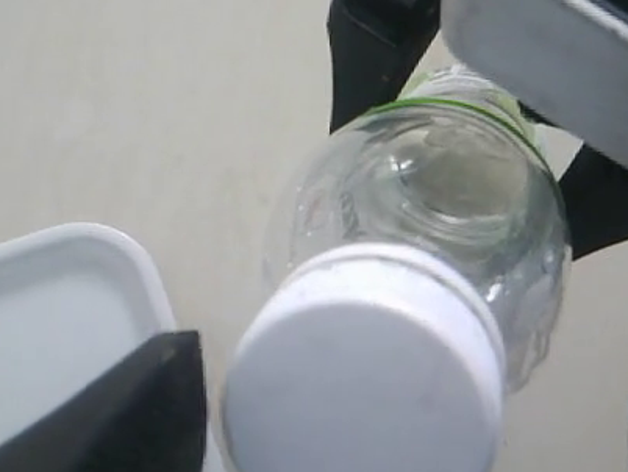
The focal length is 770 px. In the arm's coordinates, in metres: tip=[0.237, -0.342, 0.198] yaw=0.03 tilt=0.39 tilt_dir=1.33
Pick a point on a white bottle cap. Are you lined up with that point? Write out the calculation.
White bottle cap: at (364, 413)
Where the gripper would land: (430, 392)
Error right in the picture ≈ -0.011 m
Error up in the picture ≈ 0.002 m
Picture right, in the arm's axes = (cos(yaw), sin(yaw)) = (cos(0.03), sin(0.03)) = (1.000, 0.030)
Picture up, in the arm's axes = (-sin(yaw), cos(yaw)) = (-0.030, 1.000)
Move = error right * picture right + error up * picture up = -0.011 * (1.000, 0.030) + 0.002 * (-0.030, 1.000) = (-0.011, 0.002) m
New position = tip + move = (0.237, -0.342) + (-0.011, 0.002) = (0.226, -0.340) m
Distance to move = sqrt((-0.011)^2 + 0.002^2) = 0.011 m
Lined up (within 0.02 m)? 0.011 < 0.02, so yes
